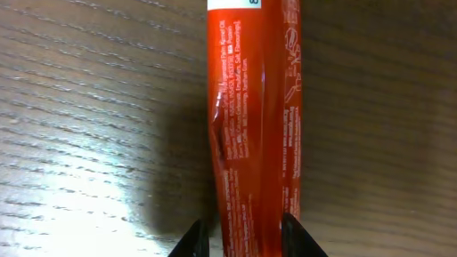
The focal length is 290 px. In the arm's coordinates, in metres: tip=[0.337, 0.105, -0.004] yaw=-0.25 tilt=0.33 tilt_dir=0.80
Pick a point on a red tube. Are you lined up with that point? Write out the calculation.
Red tube: at (254, 111)
Going straight down, the gripper lands at: (237, 242)
Error right in the picture: about 0.003 m
Error up in the picture: about 0.043 m
Picture right, in the arm's axes = (cos(yaw), sin(yaw)) = (cos(-0.25), sin(-0.25)) = (0.969, -0.247)
Picture up, in the arm's axes = (-sin(yaw), cos(yaw)) = (0.247, 0.969)
Move = error right * picture right + error up * picture up = 0.003 * (0.969, -0.247) + 0.043 * (0.247, 0.969) = (0.014, 0.041) m
Target = tip + move = (0.337, 0.105) + (0.014, 0.041) = (0.351, 0.146) m
Distance to move = sqrt(0.014^2 + 0.041^2) = 0.043 m
Lined up (within 0.02 m)? 0.043 >= 0.02, so no
